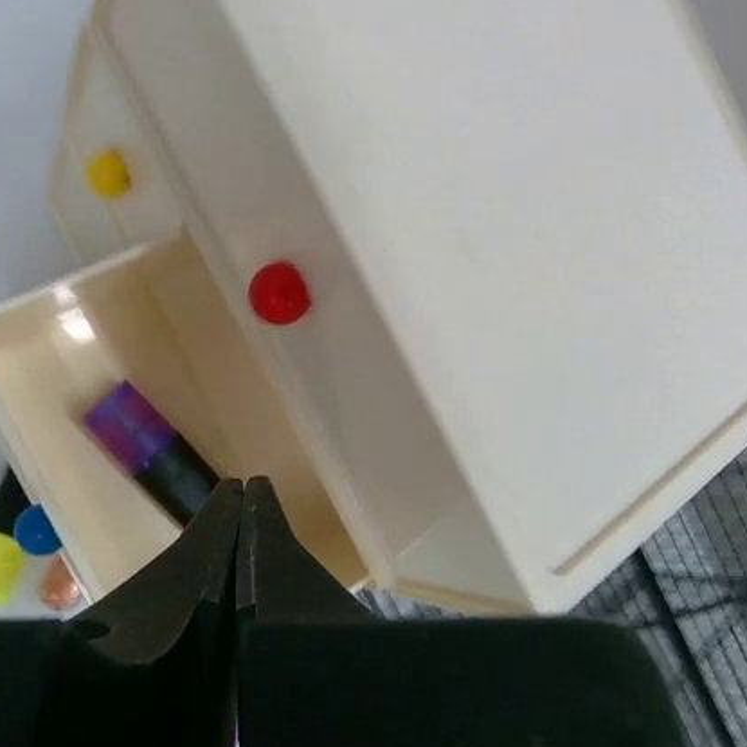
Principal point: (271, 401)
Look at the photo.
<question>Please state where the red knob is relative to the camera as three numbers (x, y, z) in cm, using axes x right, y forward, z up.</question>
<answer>(0.2, 21.2, 3.2)</answer>
